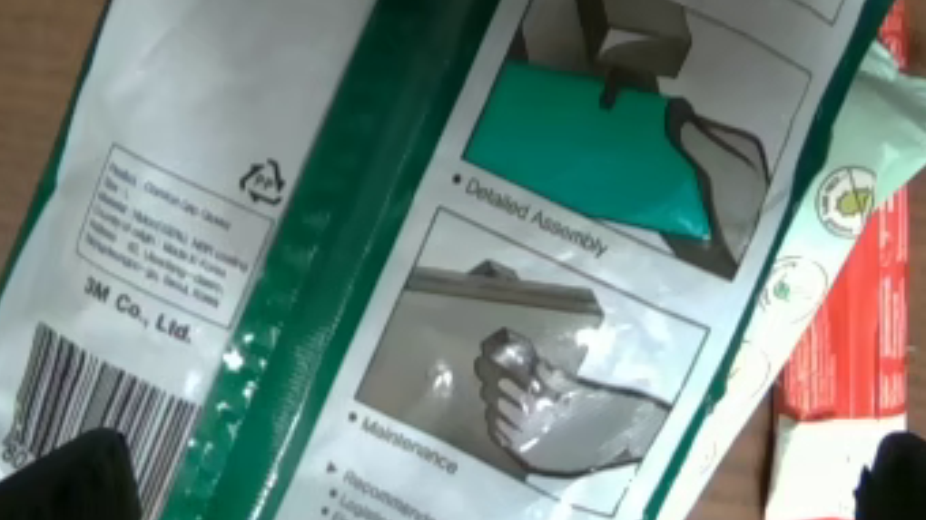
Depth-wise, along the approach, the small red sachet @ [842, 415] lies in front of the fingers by 0.07m.
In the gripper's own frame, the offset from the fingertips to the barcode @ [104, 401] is 0.07m left, 0.04m down and 0.06m forward.
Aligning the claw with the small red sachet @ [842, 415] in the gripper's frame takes 0.07m right and 0.05m down.
